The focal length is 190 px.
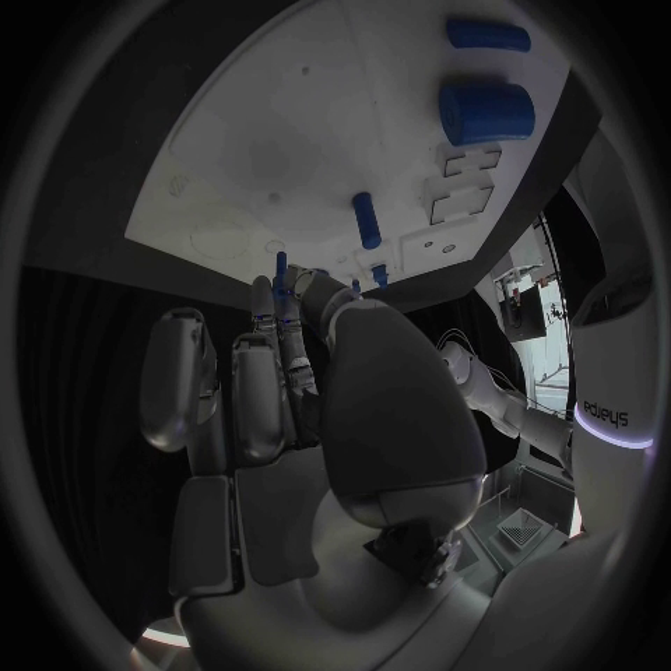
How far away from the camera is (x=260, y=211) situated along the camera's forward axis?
135mm

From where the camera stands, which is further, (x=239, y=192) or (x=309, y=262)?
(x=309, y=262)

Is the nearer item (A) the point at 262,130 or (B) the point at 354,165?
(A) the point at 262,130

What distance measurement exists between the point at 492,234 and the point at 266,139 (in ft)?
1.16

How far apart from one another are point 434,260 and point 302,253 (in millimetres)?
239

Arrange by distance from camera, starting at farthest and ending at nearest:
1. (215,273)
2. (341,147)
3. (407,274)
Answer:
(407,274) → (215,273) → (341,147)

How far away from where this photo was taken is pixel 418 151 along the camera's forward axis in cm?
11.4

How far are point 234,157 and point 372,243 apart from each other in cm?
10.9

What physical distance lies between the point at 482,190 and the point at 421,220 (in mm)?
81

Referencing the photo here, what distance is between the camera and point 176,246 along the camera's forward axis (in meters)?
0.15

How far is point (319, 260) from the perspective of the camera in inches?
9.63

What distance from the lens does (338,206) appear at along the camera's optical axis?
149mm

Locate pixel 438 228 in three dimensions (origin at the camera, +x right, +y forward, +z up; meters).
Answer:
(0.141, 0.209, 0.111)

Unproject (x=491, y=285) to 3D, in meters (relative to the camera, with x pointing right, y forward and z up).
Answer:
(1.444, 1.306, 0.352)

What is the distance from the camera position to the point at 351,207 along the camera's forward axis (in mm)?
153

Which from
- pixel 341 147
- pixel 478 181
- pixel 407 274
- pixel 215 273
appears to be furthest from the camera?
pixel 407 274

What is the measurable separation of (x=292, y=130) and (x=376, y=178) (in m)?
0.07

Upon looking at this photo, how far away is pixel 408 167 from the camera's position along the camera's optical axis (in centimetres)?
12.8

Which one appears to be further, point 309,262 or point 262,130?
point 309,262

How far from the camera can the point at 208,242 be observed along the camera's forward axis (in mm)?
162

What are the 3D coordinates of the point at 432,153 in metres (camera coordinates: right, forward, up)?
(0.084, 0.114, 0.119)

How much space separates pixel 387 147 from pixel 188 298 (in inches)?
12.42

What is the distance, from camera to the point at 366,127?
8.7 centimetres
